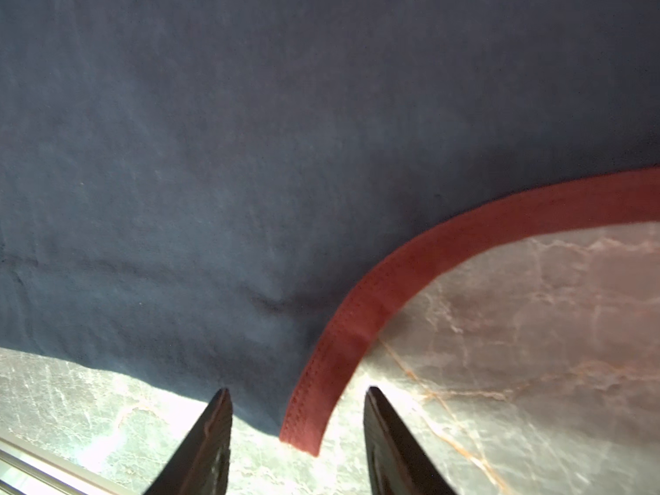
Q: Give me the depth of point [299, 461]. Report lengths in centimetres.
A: 15.1 centimeters
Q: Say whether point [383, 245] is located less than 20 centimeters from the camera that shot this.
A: Yes
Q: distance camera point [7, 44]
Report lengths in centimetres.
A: 15.3 centimeters
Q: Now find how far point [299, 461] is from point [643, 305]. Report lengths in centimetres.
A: 14.8 centimeters
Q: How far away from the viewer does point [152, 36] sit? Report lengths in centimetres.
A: 12.8 centimeters
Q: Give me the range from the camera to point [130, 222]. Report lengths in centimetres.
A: 14.1 centimeters
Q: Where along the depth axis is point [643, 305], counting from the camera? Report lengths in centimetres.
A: 10.7 centimeters
